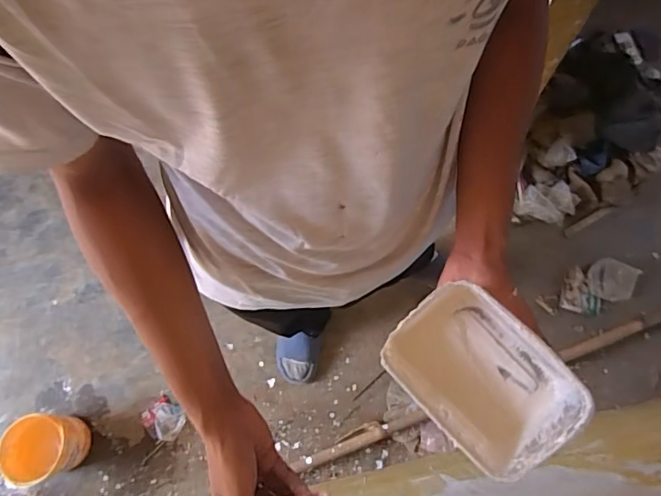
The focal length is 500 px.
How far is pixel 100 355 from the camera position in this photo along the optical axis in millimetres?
1428

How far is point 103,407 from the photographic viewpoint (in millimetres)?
1377

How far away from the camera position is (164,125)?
302 mm

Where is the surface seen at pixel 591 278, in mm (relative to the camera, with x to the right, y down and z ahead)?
(772, 90, 1432)

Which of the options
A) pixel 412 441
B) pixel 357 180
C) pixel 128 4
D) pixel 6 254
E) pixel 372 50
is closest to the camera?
pixel 128 4

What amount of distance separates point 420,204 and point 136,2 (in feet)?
1.048

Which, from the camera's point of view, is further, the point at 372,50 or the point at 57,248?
the point at 57,248

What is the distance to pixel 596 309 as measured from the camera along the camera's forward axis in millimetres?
1407

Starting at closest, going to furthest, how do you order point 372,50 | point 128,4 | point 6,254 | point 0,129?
point 128,4
point 372,50
point 0,129
point 6,254

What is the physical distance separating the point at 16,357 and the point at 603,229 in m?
1.722

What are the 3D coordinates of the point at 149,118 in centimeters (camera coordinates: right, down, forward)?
(-10.4, -7.5, 29.2)

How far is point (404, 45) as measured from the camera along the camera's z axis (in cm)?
26.8

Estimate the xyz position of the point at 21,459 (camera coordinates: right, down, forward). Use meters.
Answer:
(-0.729, 0.499, 1.235)

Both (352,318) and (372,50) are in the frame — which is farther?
(352,318)

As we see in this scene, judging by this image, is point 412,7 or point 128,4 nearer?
point 128,4

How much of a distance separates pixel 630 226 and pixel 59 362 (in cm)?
168.2

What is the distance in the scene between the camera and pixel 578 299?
1432 millimetres

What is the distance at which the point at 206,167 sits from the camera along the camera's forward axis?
0.352 metres

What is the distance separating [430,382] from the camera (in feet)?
1.560

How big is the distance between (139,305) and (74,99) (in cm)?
23.0

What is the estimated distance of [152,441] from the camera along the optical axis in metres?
1.369

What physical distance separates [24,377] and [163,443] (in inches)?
16.41

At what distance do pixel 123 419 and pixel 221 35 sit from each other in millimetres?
1359
